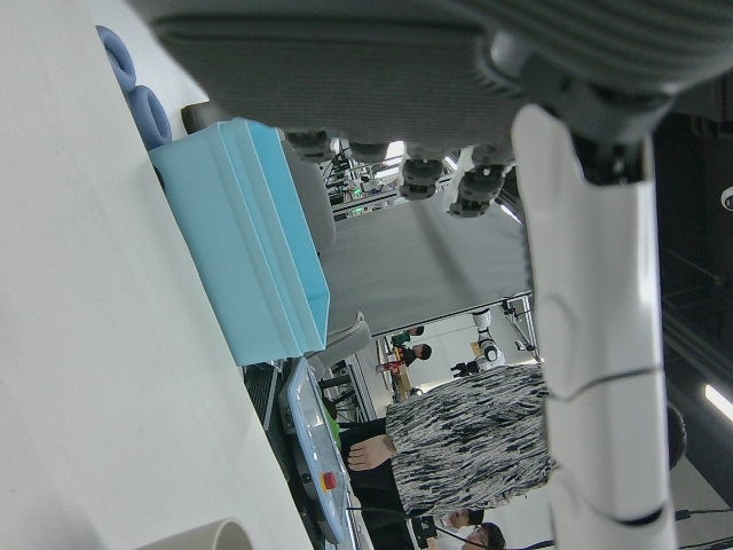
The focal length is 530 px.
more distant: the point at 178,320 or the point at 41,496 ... The point at 178,320.
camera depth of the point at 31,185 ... 40cm.
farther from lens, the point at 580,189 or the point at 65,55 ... The point at 65,55.
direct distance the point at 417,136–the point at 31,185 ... 39cm.
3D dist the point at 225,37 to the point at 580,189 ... 7cm.
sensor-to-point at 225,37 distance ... 9cm.
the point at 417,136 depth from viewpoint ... 11cm.
